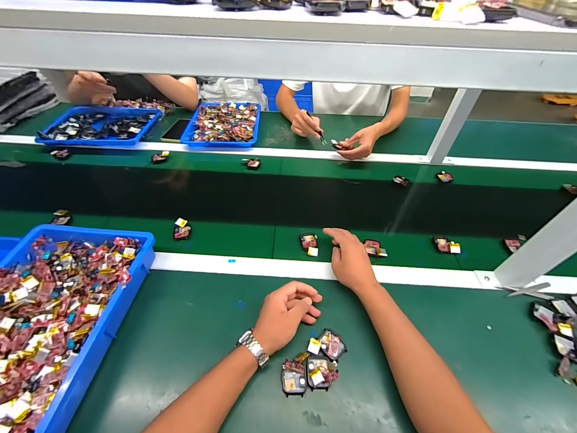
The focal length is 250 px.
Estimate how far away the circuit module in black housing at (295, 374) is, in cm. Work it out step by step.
Opposite edges: (303, 352), (301, 395)
Physical span ≈ 6.9 cm
Apparent span = √((303 - 301)² + (395 - 352)²) = 43 px
Depth = focal length · physical span / apparent span = 250 · 6.9 / 43 = 40.1 cm
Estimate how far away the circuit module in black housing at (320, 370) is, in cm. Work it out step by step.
Opposite edges: (322, 356), (322, 389)
Physical span ≈ 5.3 cm
Apparent span = 389 - 356 = 33 px
Depth = focal length · physical span / apparent span = 250 · 5.3 / 33 = 40.2 cm
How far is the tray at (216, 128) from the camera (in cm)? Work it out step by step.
Opposite edges: (184, 130), (258, 131)
Physical span ≈ 27.6 cm
Apparent span = √((258 - 184)² + (131 - 130)²) = 74 px
Depth = focal length · physical span / apparent span = 250 · 27.6 / 74 = 93.2 cm
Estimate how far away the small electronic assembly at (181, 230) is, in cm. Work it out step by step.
Opposite edges: (181, 217), (181, 240)
Physical span ≈ 5.3 cm
Apparent span = 240 - 217 = 23 px
Depth = focal length · physical span / apparent span = 250 · 5.3 / 23 = 57.6 cm
